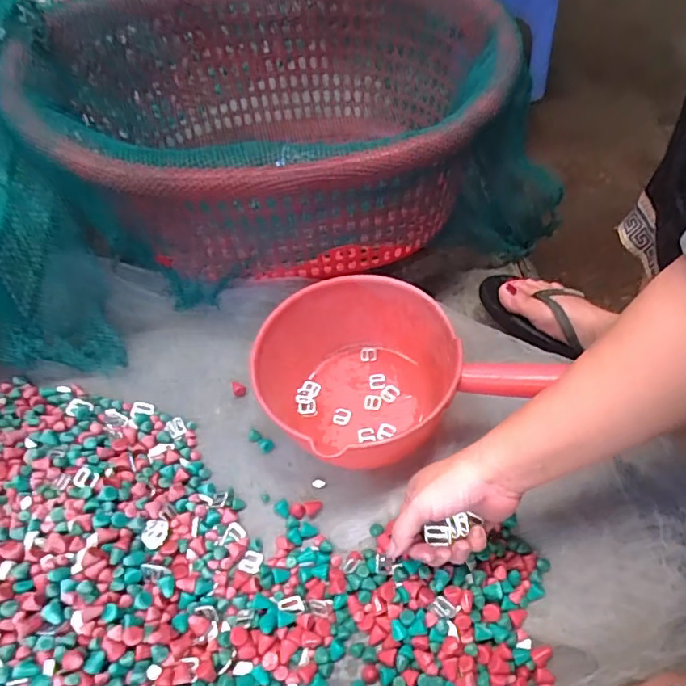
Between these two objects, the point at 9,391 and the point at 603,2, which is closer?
the point at 9,391

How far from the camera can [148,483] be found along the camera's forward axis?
1.678ft

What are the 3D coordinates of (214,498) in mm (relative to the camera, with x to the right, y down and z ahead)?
(-121, 152, 506)

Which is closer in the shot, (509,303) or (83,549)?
(83,549)

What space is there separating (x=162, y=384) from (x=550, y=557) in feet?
1.41

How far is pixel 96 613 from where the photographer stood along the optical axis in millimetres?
416

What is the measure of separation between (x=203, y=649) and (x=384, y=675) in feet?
0.49

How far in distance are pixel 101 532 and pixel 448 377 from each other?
1.144 feet

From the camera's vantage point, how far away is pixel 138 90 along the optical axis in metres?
0.75

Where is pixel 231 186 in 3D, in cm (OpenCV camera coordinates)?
(-9.7, -13.8, 50.3)

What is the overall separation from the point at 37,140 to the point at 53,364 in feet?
0.71

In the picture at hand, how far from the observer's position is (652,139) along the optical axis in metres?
1.04

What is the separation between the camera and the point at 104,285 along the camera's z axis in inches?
24.52

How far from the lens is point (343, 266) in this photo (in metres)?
0.66

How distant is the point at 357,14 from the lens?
714 mm

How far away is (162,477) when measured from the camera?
0.52 metres

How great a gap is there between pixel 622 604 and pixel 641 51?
1564 millimetres

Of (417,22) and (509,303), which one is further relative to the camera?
(417,22)

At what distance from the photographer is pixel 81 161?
1.656 feet

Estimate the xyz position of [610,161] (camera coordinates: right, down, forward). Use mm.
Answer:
(523, -350, 1009)

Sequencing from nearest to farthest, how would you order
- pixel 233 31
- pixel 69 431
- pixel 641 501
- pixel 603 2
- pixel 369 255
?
pixel 641 501
pixel 69 431
pixel 369 255
pixel 233 31
pixel 603 2

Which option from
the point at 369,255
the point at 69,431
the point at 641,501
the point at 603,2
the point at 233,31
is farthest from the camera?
the point at 603,2

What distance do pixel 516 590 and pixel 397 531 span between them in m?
0.14
